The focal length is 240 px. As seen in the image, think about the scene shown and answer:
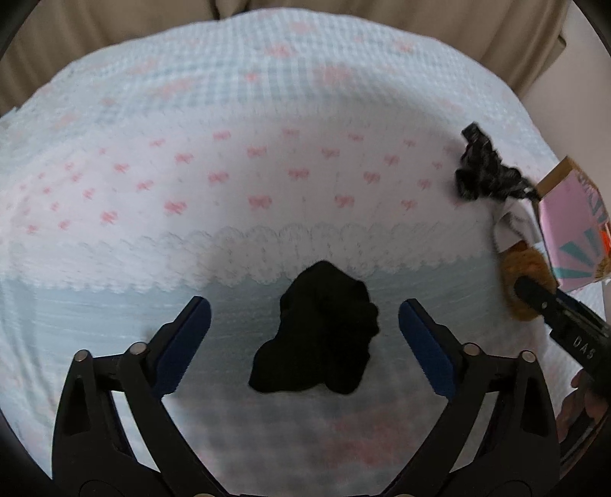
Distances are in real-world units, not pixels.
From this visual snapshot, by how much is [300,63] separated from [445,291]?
32.5 centimetres

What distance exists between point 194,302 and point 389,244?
131 mm

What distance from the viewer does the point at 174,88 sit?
217mm

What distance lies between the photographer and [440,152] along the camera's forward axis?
0.221 metres

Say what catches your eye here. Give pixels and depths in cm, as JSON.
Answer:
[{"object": "crumpled black cloth", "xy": [316, 332], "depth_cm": 11.7}, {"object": "blue-and-white checked bedspread", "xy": [267, 114], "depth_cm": 20.2}]

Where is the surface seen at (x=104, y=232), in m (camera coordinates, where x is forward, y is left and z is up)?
(0.127, 0.148, 0.004)

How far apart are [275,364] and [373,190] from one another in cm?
14.3

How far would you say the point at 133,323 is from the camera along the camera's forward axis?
10.7 cm

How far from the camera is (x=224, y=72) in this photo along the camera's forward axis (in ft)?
0.782

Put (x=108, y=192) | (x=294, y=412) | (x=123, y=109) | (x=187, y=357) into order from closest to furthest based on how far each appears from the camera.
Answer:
(x=187, y=357) → (x=294, y=412) → (x=108, y=192) → (x=123, y=109)

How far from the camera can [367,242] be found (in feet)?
0.522

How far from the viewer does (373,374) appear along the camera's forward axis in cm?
12.0

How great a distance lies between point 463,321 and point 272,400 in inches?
5.78

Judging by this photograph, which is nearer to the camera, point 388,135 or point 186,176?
point 186,176

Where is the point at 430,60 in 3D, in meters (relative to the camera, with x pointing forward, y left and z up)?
(0.337, -0.268, 0.377)

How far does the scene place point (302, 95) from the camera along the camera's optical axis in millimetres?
224

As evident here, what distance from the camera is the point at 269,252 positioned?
146 millimetres

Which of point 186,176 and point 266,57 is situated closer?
point 186,176
